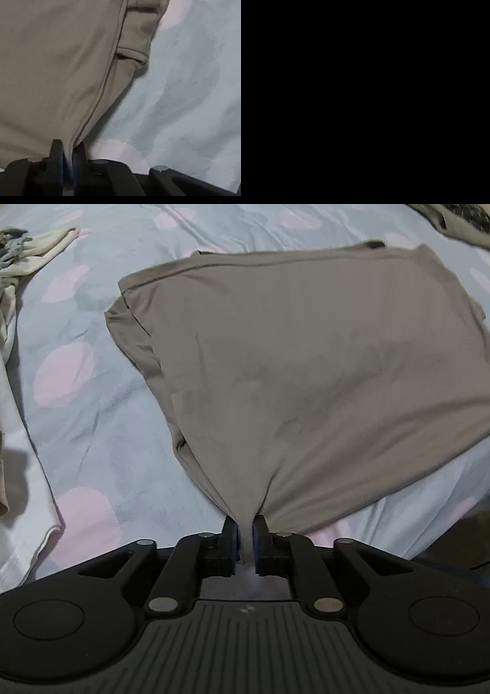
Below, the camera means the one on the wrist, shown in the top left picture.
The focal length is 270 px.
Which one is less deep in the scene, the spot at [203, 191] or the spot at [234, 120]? spot at [203, 191]
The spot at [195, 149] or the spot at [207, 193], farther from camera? spot at [195, 149]
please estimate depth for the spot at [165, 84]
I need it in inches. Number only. 7.5
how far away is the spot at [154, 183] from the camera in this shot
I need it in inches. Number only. 3.4
